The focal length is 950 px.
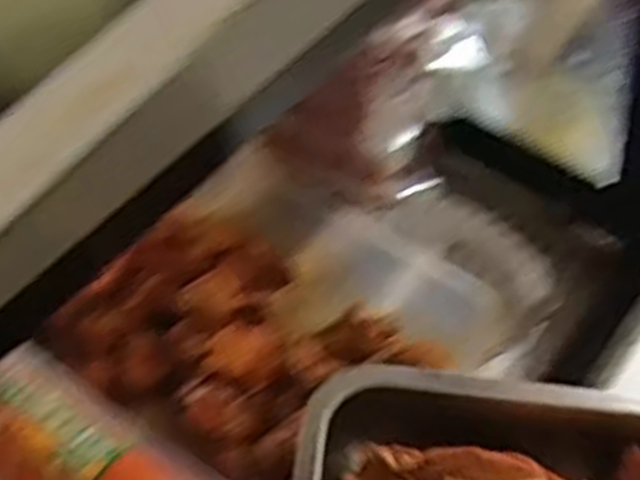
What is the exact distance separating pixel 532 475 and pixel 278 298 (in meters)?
0.284

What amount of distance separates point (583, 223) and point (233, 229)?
330 millimetres

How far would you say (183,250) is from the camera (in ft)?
2.321

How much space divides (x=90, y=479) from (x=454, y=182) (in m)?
0.463

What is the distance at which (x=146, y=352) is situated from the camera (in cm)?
66.1

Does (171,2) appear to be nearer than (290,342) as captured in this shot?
Yes

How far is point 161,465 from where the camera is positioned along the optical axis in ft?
1.962

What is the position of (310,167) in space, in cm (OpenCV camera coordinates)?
(-0.9, -6.3, 82.9)

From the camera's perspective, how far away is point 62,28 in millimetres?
187

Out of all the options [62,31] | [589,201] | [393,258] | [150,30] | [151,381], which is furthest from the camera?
[589,201]

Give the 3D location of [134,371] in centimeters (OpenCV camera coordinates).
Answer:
(-13.1, 9.2, 65.8)

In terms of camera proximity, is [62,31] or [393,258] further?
[393,258]

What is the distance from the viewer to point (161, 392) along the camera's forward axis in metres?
0.656

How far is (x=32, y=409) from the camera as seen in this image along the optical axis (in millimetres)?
603

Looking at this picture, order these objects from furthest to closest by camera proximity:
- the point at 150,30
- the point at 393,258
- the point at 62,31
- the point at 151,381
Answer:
the point at 393,258, the point at 151,381, the point at 62,31, the point at 150,30

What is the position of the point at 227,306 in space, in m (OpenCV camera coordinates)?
(-0.067, 0.049, 0.684)

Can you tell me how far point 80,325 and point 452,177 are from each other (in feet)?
1.300

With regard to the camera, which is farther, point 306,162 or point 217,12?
point 306,162

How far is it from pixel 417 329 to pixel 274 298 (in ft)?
0.364

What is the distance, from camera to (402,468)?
0.472 m

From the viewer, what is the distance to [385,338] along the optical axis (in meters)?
0.726

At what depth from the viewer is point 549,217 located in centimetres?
87.1

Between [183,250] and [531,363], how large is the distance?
0.285 metres
